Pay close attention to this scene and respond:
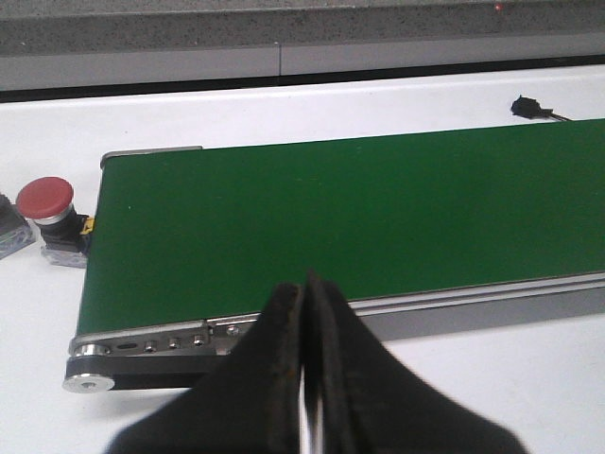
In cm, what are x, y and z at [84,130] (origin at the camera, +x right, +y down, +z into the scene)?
(-22.7, -7.8, 48.4)

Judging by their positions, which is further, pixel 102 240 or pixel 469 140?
pixel 469 140

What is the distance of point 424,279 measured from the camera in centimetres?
31.1

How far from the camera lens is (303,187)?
35.9 cm

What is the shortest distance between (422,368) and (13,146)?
43.6cm

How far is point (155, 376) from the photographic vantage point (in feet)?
0.943

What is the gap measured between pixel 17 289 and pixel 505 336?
383 millimetres

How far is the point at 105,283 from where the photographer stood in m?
0.300

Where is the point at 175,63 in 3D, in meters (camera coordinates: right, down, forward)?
(-0.140, -0.156, 0.510)

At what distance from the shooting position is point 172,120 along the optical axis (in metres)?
0.501

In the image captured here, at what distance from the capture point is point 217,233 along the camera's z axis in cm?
32.9

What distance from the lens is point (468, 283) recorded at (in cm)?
31.0

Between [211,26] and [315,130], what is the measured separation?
148mm

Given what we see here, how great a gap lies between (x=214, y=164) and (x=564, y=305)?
0.298 m

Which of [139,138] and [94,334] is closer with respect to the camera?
[94,334]

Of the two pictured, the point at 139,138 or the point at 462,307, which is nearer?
the point at 462,307

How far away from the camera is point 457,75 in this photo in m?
0.571

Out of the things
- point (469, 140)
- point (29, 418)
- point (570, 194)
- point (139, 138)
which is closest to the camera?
point (29, 418)

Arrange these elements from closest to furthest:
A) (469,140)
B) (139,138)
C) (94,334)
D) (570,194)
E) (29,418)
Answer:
(94,334)
(29,418)
(570,194)
(469,140)
(139,138)

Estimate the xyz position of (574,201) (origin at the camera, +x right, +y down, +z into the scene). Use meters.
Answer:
(0.207, -0.003, 0.357)

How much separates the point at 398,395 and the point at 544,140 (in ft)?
1.288

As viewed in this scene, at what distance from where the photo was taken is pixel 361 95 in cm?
54.2

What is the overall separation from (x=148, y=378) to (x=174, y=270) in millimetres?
67
